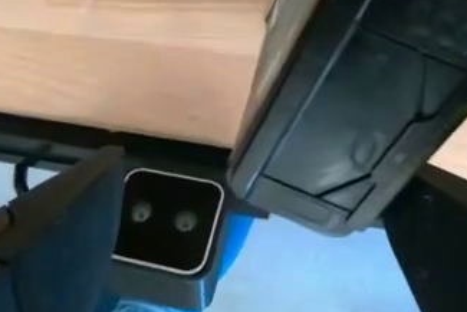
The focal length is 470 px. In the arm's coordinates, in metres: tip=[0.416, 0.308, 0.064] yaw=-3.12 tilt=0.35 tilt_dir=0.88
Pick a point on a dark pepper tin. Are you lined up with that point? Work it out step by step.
Dark pepper tin: at (371, 49)
Going straight down, the gripper lands at: (255, 167)
Offset right in the picture ~ 0.018 m
Offset up in the picture ~ 0.041 m
Picture right, in the arm's axes = (cos(yaw), sin(yaw)) = (cos(-3.12), sin(-3.12)) = (-1.000, -0.022)
Picture up, in the arm's axes = (-sin(yaw), cos(yaw)) = (0.022, -1.000)
Move = offset right * picture right + offset up * picture up = 0.018 * (-1.000, -0.022) + 0.041 * (0.022, -1.000) = (-0.017, -0.041) m
Target = tip + move = (0.416, 0.308) + (-0.017, -0.041) = (0.399, 0.267) m
Length of the move = sqrt((-0.017)**2 + (-0.041)**2) = 0.044 m
Lined up (within 0.02 m)? 0.044 >= 0.02, so no
